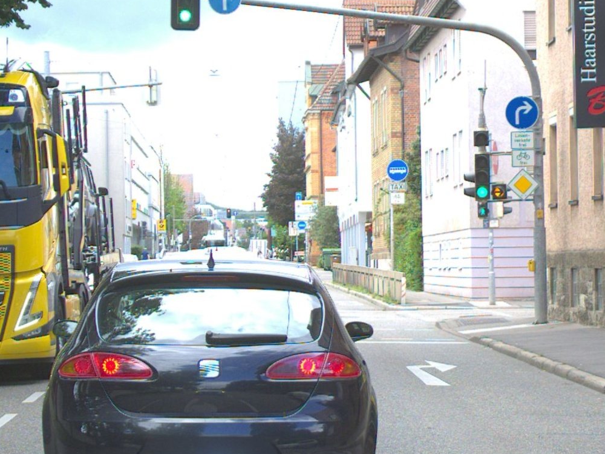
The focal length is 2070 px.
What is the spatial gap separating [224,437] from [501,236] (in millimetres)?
42507

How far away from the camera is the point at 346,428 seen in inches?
397

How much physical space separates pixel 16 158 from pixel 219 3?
36.5ft

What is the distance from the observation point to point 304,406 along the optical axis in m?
10.1

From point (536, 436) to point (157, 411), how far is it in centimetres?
786

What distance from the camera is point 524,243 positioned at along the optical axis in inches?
2052

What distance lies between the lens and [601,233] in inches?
1376

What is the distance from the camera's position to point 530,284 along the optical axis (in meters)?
52.1

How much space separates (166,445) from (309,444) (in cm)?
69

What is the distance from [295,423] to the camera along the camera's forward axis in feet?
32.9

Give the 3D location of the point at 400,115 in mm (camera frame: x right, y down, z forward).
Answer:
(3779, -4260, 80101)

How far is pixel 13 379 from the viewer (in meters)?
25.2

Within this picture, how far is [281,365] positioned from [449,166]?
52.7 meters

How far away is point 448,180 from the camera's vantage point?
2463 inches

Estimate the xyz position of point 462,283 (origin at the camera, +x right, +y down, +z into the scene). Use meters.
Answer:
(4.53, 1.59, 58.69)

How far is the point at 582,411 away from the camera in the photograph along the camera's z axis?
20.0 meters

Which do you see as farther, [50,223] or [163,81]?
[163,81]

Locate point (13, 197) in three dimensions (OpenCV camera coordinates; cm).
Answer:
(-334, -33, 2388)

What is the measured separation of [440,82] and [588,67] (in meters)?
28.3
